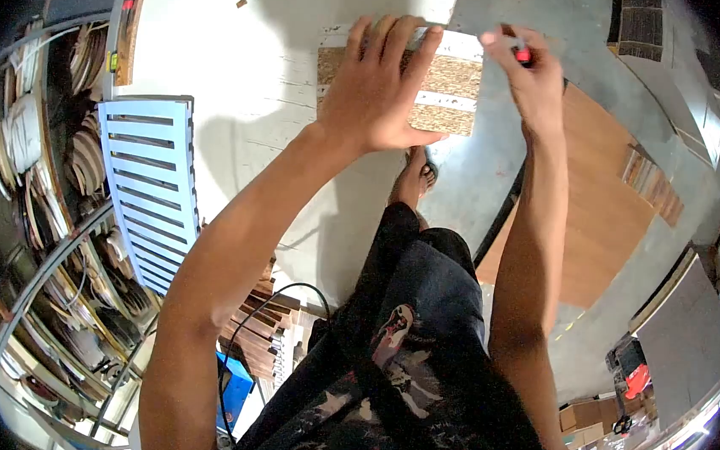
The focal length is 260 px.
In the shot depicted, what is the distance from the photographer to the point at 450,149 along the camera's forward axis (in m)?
1.15

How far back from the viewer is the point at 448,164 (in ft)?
3.83

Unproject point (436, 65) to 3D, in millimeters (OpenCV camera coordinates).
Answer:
(84, -174, 238)

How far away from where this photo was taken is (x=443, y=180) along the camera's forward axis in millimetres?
1192

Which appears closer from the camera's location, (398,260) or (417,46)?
(417,46)

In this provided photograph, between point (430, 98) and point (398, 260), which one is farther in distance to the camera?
point (398, 260)

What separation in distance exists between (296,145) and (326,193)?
0.17 m

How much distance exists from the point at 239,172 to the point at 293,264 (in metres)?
0.21

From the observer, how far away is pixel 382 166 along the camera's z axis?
14.98 inches

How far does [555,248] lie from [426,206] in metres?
1.04

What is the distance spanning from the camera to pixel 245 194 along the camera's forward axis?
23.7 centimetres

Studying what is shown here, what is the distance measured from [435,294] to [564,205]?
30.7 centimetres

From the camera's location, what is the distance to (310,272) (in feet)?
1.70

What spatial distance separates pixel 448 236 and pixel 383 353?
1.561 ft

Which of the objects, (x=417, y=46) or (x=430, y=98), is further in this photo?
(x=430, y=98)

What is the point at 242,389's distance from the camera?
2.318 ft

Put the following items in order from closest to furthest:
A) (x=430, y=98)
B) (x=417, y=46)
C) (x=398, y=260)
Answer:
(x=417, y=46) < (x=430, y=98) < (x=398, y=260)

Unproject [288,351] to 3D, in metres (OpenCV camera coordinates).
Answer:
(-0.190, 0.336, 0.620)

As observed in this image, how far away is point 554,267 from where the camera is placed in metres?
0.22

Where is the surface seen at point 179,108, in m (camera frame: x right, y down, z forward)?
(-0.299, -0.197, 0.327)

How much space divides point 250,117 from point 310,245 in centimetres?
25.6

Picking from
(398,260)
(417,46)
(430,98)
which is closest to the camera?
(417,46)

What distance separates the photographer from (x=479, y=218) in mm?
1246
